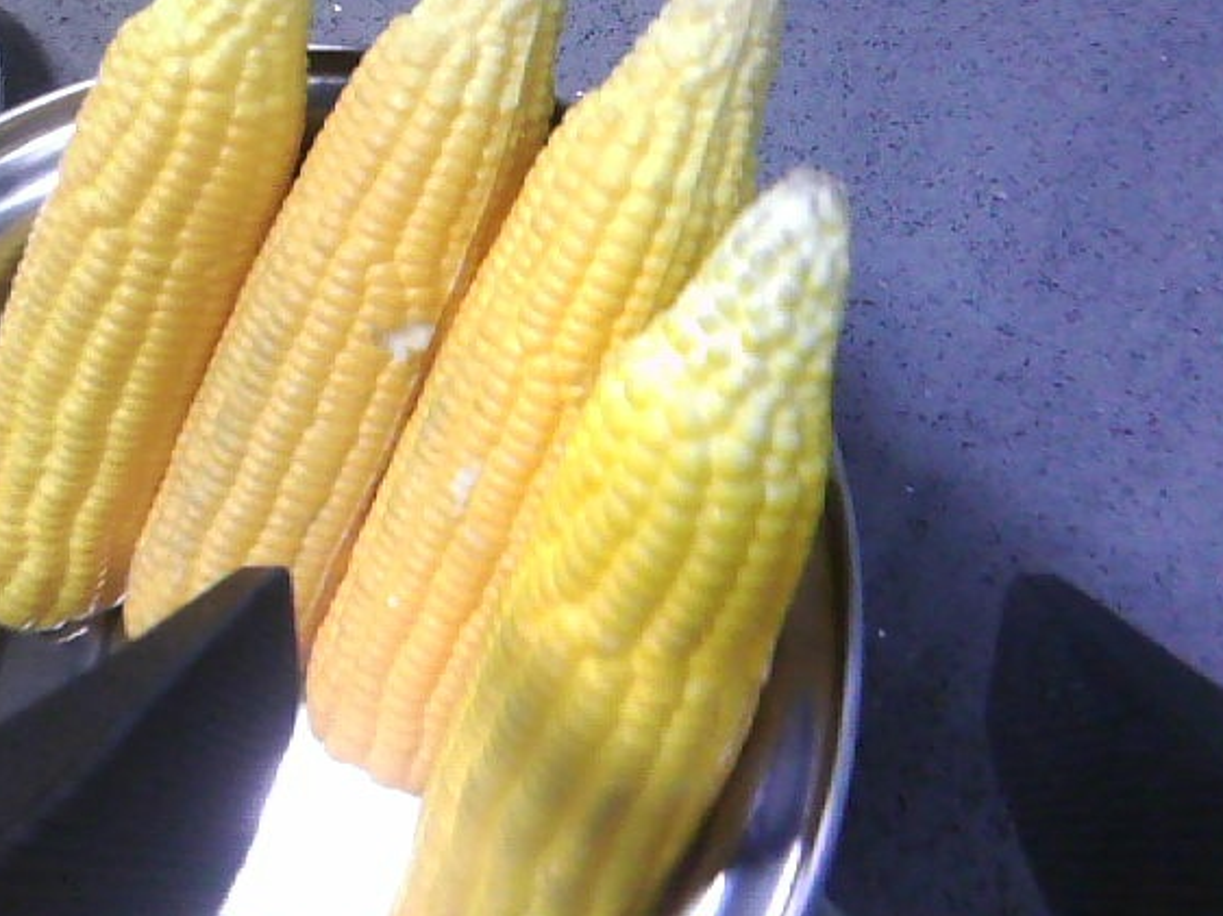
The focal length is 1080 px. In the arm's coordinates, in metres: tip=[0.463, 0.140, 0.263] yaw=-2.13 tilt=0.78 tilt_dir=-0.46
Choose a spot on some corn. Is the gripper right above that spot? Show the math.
Corn: pixel (179, 164)
Going straight down, the gripper lands at: (680, 703)
Gap right in the image ≈ -0.098 m
Gap up in the image ≈ 0.102 m
Image right, in the arm's axes = (cos(yaw), sin(yaw)) = (cos(-2.13), sin(-2.13)) = (-0.531, -0.848)
Image up, in the arm's axes = (-sin(yaw), cos(yaw)) = (0.848, -0.531)
Move = gap right * image right + gap up * image up = -0.098 * (-0.531, -0.848) + 0.102 * (0.848, -0.531) = (0.139, 0.029) m
Goal = tip + move = (0.463, 0.140) + (0.139, 0.029) = (0.602, 0.169) m
Distance to move = sqrt(0.139^2 + 0.029^2) = 0.142 m
Lined up (within 0.02 m)? 0.142 >= 0.02, so no
